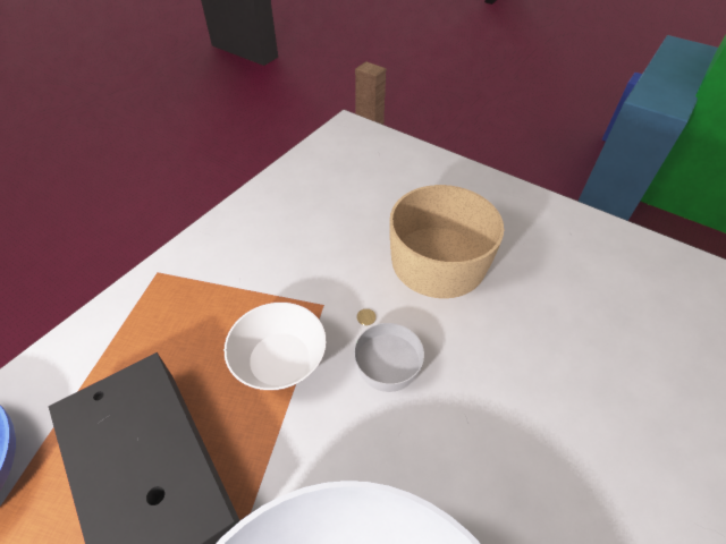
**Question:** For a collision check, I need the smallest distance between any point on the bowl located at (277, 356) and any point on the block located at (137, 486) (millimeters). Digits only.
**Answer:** 49

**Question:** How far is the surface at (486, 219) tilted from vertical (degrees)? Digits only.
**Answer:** 4

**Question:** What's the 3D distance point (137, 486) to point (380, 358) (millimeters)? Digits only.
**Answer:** 241

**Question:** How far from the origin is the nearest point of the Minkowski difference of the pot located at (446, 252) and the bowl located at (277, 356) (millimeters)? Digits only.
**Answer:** 117

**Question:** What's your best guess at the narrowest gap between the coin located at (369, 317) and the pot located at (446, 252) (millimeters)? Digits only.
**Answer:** 54

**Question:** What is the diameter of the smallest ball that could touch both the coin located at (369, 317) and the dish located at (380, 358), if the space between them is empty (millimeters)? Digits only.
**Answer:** 19

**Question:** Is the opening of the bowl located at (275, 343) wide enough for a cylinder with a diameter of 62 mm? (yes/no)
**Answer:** Yes

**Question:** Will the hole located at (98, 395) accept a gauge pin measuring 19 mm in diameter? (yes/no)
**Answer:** No

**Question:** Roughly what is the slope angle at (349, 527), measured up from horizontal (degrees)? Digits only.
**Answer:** 48

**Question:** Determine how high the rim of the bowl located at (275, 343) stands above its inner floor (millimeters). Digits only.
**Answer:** 30

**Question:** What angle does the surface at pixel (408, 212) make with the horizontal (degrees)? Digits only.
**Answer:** 86

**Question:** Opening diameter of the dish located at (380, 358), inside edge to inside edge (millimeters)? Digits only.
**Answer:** 68

